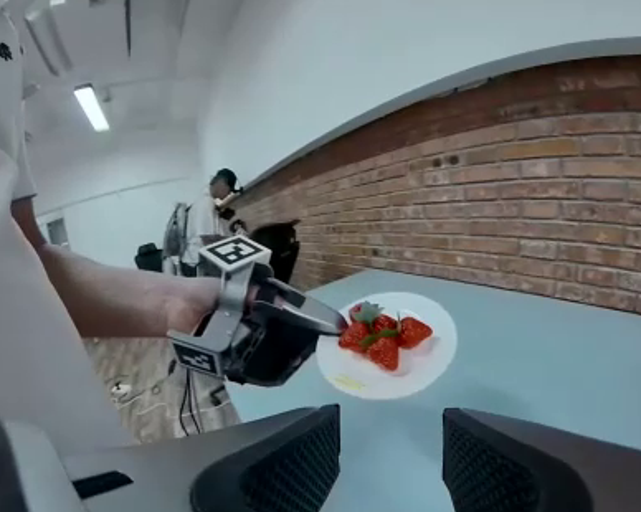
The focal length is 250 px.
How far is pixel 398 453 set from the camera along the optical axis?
0.852 ft

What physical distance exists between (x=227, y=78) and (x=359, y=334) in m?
2.898

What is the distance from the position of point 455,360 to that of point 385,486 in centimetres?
27.6

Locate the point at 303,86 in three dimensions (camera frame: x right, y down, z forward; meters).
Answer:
(-0.123, -0.858, 1.197)

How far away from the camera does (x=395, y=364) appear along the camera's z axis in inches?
8.63

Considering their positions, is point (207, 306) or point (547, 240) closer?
point (207, 306)

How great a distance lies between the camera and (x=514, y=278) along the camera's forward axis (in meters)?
0.613

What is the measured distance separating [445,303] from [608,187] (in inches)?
21.80

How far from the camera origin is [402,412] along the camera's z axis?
32.8cm

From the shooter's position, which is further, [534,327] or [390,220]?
[390,220]

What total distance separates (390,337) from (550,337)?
1.457ft

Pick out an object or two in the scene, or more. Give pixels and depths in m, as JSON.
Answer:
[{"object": "plate", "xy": [422, 369], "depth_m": 0.206}, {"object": "brick wall", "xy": [565, 190], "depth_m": 0.449}]

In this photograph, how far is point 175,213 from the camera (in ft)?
6.688

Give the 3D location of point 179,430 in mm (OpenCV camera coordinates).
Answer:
(-962, 1050, 1349)

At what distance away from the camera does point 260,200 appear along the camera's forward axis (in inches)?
95.25

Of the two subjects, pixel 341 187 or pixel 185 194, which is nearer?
pixel 341 187

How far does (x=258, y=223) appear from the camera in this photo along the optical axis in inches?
103.12

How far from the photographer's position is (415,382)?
19.6 centimetres
